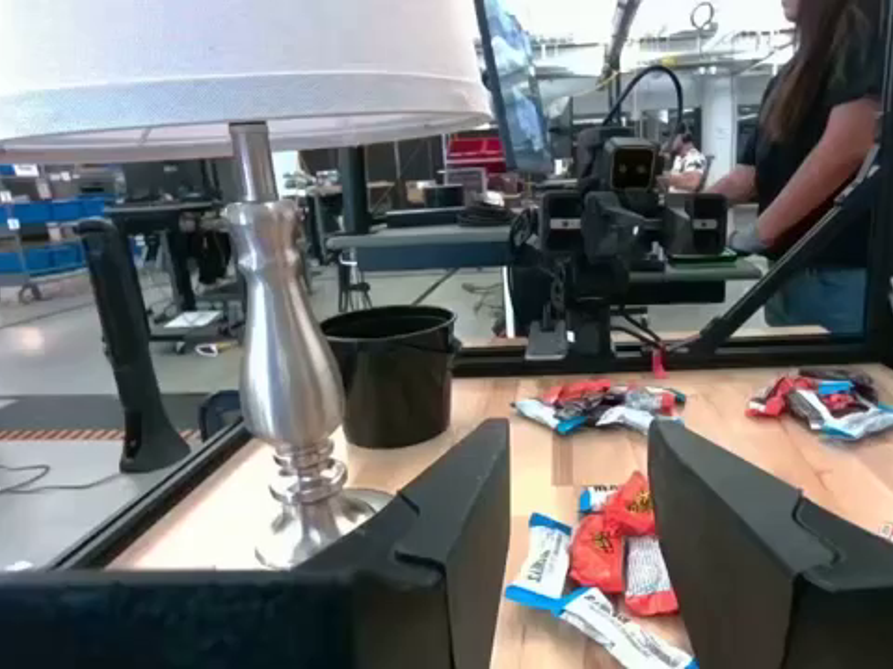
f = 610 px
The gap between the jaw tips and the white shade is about 213 mm.
